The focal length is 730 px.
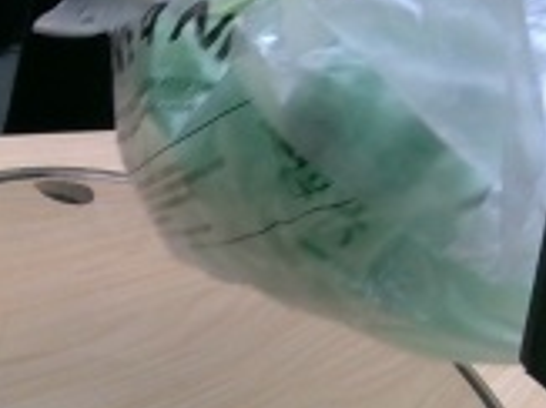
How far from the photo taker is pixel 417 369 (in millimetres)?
222

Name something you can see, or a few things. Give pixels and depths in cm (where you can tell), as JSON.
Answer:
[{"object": "bag", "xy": [390, 91]}, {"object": "container", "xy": [206, 392], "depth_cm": 25.7}]

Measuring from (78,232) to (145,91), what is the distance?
3.10 inches

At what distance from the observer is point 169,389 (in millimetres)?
259

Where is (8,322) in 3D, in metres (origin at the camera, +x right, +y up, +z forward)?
(-0.084, -0.038, 0.222)

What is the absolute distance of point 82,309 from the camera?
0.239m

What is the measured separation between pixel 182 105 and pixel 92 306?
10.9 centimetres

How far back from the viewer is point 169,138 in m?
0.158

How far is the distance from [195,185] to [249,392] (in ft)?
0.390

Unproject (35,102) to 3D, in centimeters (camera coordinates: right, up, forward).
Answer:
(-56.2, 24.2, 165.4)

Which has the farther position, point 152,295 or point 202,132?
point 152,295

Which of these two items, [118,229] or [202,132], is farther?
[118,229]

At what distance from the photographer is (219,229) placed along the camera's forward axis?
0.157m

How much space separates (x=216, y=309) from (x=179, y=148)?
10.9cm

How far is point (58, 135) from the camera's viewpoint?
63.0 centimetres

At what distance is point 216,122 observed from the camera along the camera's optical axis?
0.482 feet

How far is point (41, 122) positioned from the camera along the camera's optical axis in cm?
166.9
